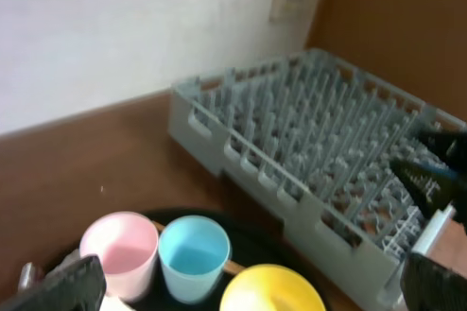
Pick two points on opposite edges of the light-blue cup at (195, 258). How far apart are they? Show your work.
Real size ~ 7.9 cm
Endpoints: (161, 267), (230, 249)
Size in pixels = sqrt((230 - 161)**2 + (267 - 249)**2) = 71 px
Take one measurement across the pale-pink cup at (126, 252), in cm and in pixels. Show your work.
Real size ~ 9.3 cm
Endpoints: (101, 218), (150, 285)
Size in pixels = sqrt((150 - 101)**2 + (285 - 218)**2) = 83 px
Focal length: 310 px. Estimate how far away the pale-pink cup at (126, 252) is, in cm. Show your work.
Distance from the camera = focal length * real size / size in pixels = 310 * 9.3 / 83 = 34.7 cm
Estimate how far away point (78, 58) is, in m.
0.559
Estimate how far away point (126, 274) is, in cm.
29.4
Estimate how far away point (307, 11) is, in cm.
107.7
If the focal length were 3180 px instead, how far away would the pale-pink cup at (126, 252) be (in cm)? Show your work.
Distance from the camera = focal length * real size / size in pixels = 3180 * 9.3 / 83 = 356.3 cm
